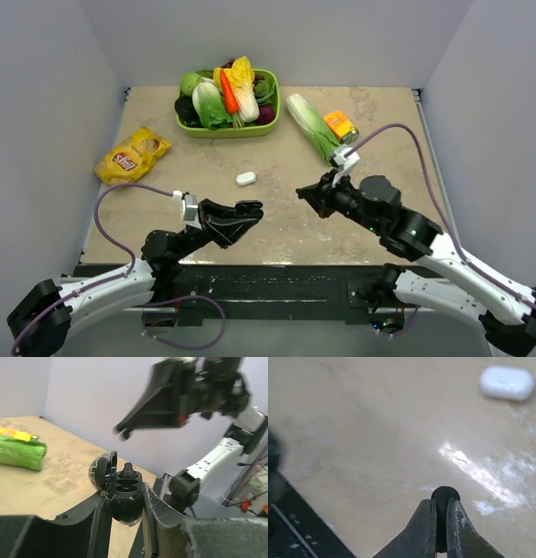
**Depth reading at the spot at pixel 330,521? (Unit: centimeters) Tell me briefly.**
Roughly 47.2 centimetres from the viewpoint.

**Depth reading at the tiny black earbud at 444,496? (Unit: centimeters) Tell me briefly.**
Roughly 14.5 centimetres from the viewpoint.

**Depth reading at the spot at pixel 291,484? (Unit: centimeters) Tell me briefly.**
Roughly 52.0 centimetres from the viewpoint.

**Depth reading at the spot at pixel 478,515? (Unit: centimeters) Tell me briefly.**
Roughly 39.9 centimetres from the viewpoint.

